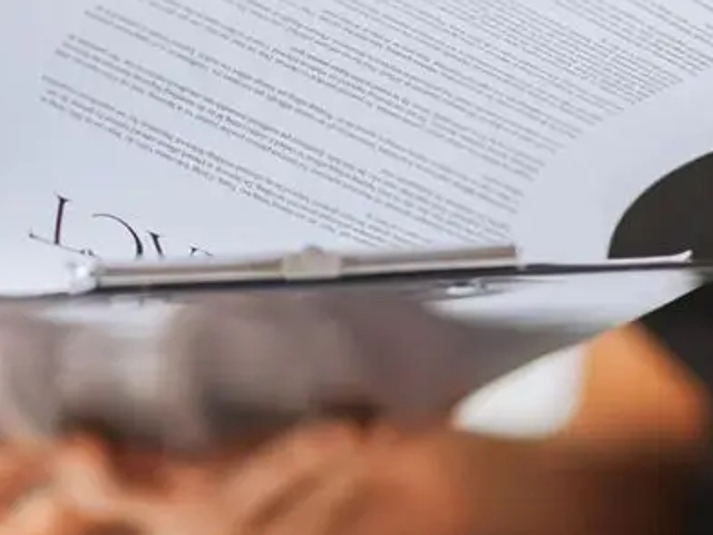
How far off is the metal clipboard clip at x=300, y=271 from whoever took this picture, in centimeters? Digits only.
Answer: 64.1
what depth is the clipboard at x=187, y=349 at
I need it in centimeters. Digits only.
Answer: 72.9
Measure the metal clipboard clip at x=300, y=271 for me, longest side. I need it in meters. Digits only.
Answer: 0.110
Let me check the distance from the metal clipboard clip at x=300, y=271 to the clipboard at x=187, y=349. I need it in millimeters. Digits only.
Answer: 96
